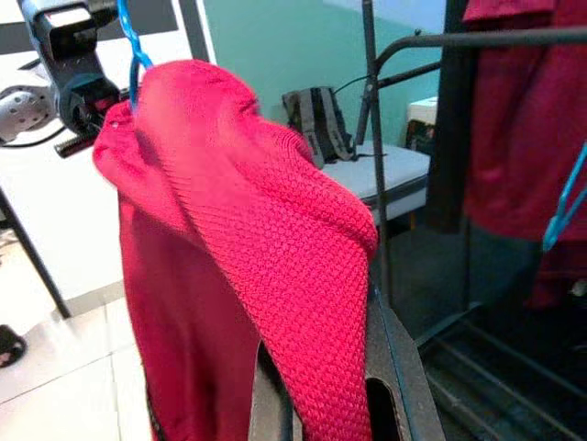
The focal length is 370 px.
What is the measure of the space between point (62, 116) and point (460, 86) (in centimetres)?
54.2

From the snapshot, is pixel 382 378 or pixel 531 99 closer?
pixel 382 378

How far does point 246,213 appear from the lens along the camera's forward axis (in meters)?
0.075

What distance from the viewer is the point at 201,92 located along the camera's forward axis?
4.46 inches

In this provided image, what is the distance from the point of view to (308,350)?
0.062 meters

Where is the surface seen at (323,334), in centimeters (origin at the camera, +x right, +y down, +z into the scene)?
(0.5, 2.1, 6.3)

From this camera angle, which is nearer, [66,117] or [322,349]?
[322,349]

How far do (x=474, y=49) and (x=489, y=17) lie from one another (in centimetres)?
5.8

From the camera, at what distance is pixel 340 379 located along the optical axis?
0.061m

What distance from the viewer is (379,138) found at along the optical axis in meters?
0.724

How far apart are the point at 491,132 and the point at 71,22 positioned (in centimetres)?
56.3

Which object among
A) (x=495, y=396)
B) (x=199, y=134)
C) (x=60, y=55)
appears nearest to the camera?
(x=199, y=134)

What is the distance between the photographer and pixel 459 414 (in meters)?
0.868

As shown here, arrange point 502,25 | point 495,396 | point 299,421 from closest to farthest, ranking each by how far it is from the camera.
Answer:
point 299,421 < point 502,25 < point 495,396

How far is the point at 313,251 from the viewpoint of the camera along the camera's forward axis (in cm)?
6.8

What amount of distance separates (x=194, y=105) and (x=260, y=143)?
28 mm

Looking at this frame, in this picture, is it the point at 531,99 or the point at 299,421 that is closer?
the point at 299,421

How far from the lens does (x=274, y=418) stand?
61 millimetres

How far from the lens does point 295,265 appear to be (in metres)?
0.066

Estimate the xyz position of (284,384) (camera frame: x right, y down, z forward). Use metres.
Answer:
(-0.001, 0.029, 0.062)

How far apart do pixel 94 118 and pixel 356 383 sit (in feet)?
1.126

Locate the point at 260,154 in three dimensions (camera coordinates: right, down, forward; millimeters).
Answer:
(-8, -14, 87)

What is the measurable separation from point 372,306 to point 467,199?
0.656 meters
